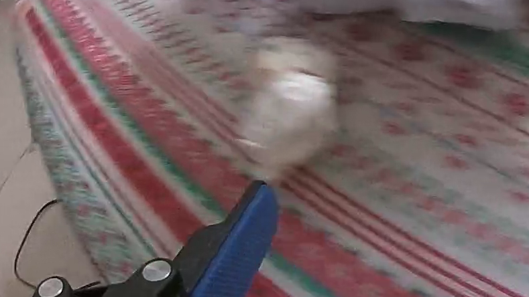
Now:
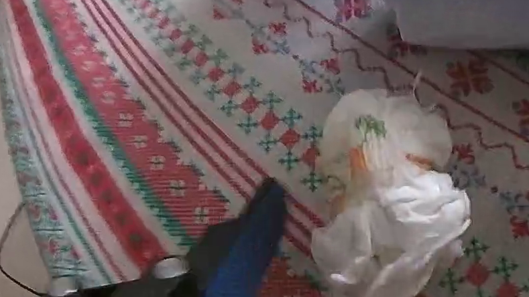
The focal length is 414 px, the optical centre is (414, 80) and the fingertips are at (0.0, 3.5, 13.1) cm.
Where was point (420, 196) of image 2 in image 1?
[294, 84]
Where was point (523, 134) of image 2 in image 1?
[398, 66]
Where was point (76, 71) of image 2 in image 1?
[89, 62]
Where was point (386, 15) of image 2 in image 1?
out of view
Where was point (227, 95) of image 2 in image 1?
[198, 63]
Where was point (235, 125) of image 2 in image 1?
[203, 81]
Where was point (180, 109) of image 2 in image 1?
[166, 76]
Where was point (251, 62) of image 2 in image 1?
[213, 40]
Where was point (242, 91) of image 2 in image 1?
[207, 59]
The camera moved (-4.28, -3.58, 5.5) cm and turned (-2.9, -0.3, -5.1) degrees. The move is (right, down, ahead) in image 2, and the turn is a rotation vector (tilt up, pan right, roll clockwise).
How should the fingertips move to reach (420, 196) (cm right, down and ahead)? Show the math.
In image 1: (294, 84)
Lens distortion: small
Without the rotation = (294, 84) rotated by (2.9, 0.3, 5.1) degrees = (297, 52)
Parallax in y = 52 - 196 = -144 px
Pixels from centre = 52 - 80 = -28 px
Depth = (focal length · move down - pixels from centre · move ahead) / parallax = (414 · (-3.58) - (-28) · 5.5) / (-144) = (-1482.12 - (-154)) / (-144) = -1328.12 / (-144) = 9.2 cm
Right of the camera = (x - centre x) · depth / focal length = (420 - 414) · 9.2 / 414 = 0.1 cm
Down from the camera = (y - centre y) · depth / focal length = (196 - 80) · 9.2 / 414 = 2.6 cm
Offset = (right, down, depth) - fingertips = (0.1, 2.6, 9.2) - (0.0, 3.5, 13.1) = (0.1, -0.9, -3.9) cm
Between the fingers? maybe
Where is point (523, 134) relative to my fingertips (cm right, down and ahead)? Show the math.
In image 1: (398, 66)
Lens distortion: small
Without the rotation = (398, 66) rotated by (2.9, 0.3, 5.1) degrees = (402, 44)
Parallax in x = 402 - 523 = -121 px
Pixels from centre = 402 - 414 = -12 px
Depth = (focal length · move right - pixels from centre · move ahead) / parallax = (414 · (-4.28) - (-12) · 5.5) / (-121) = (-1771.92 - (-66)) / (-121) = -1705.92 / (-121) = 14.1 cm
Right of the camera = (x - centre x) · depth / focal length = (523 - 414) · 14.1 / 414 = 3.7 cm
Down from the camera = (y - centre y) · depth / focal length = (134 - 80) · 14.1 / 414 = 1.8 cm
Offset = (right, down, depth) - fingertips = (3.7, 1.8, 14.1) - (0.0, 3.5, 13.1) = (3.7, -1.7, 1.0) cm
Between the fingers? maybe
